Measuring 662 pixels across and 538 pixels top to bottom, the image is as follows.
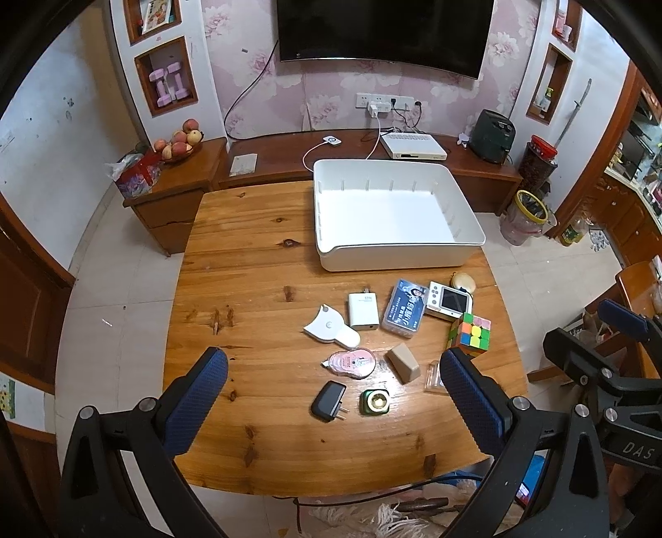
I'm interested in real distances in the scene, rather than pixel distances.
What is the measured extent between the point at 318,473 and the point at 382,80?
59.85 inches

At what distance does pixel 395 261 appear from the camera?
43.0cm

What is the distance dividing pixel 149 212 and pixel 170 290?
1.392 ft

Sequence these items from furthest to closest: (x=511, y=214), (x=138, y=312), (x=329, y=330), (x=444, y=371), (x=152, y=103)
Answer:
1. (x=511, y=214)
2. (x=138, y=312)
3. (x=152, y=103)
4. (x=329, y=330)
5. (x=444, y=371)

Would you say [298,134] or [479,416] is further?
[298,134]

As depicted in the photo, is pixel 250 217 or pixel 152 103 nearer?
pixel 250 217

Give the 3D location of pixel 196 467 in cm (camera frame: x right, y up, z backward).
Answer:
(-21.0, -29.5, -26.8)

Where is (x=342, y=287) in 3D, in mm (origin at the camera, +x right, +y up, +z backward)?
(19, -17, -439)

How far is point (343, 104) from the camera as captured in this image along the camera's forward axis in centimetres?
113.6

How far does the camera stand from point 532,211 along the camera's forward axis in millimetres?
1194

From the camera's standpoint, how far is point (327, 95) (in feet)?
3.55

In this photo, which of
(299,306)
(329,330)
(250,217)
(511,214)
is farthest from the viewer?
(511,214)

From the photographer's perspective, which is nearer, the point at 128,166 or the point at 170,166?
the point at 128,166

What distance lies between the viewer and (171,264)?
1217 mm

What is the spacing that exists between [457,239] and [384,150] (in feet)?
2.86

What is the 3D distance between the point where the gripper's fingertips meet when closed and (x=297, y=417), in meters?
0.26

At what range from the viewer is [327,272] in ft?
1.49

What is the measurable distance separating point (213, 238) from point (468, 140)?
5.111ft

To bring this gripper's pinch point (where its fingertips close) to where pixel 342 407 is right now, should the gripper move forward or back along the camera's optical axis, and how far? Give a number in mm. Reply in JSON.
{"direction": "forward", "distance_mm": 204}

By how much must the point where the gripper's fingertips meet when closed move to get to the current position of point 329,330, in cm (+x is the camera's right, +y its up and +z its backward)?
(-0.3, -4.6, -24.9)

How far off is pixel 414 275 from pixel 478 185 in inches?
45.55

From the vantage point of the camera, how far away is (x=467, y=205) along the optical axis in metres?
0.44

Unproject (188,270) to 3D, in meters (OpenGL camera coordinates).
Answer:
(-0.288, 0.014, -0.452)

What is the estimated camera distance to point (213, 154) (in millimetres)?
983

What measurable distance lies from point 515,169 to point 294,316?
5.406ft

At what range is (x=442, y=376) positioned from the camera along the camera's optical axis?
0.331ft

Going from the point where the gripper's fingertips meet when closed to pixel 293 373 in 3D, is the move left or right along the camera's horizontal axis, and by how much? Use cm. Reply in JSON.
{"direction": "left", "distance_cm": 5.8}
